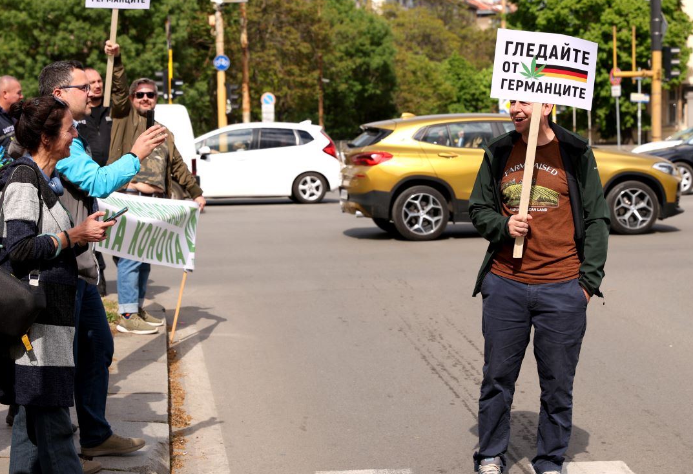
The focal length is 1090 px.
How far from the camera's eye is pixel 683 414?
244 inches

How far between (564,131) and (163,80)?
3435 centimetres

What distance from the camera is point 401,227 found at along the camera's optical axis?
14.6 m

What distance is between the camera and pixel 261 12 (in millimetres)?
54380

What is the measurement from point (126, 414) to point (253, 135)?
16.2 m

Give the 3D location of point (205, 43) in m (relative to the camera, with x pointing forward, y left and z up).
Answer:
(53.41, 6.93, 9.54)

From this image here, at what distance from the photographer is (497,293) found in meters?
4.83

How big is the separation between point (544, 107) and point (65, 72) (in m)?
2.16

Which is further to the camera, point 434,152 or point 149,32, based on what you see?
point 149,32

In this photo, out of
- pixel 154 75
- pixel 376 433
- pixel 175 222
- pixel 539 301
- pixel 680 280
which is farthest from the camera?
pixel 154 75

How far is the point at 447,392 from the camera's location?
22.1ft

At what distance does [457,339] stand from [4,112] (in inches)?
155

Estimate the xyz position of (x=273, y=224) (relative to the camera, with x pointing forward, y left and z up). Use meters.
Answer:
(17.25, 1.16, 0.19)

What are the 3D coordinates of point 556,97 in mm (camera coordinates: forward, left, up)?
(5044, -976, 648)

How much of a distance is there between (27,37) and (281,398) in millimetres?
45438

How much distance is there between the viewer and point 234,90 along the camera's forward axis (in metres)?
40.1

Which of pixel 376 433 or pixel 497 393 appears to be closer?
pixel 497 393

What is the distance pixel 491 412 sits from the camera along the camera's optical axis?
4.82 metres

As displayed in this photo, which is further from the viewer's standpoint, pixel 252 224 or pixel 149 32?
pixel 149 32

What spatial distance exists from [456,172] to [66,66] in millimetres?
10029

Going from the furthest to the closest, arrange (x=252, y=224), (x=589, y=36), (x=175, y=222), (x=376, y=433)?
(x=589, y=36) → (x=252, y=224) → (x=175, y=222) → (x=376, y=433)

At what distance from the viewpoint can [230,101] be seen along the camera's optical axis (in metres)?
40.5

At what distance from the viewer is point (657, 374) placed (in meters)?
7.17
